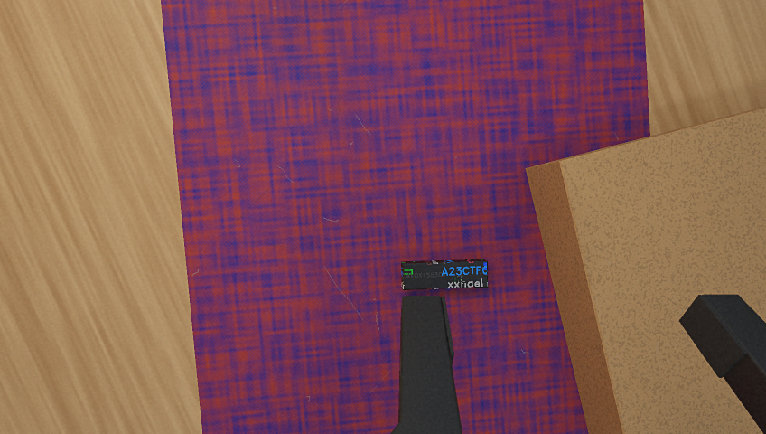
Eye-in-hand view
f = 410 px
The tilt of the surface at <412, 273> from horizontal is 0°.
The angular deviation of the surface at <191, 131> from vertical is 90°.
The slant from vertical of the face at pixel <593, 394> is 0°.
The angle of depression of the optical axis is 86°.
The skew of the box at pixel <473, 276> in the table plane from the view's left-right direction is 1°.
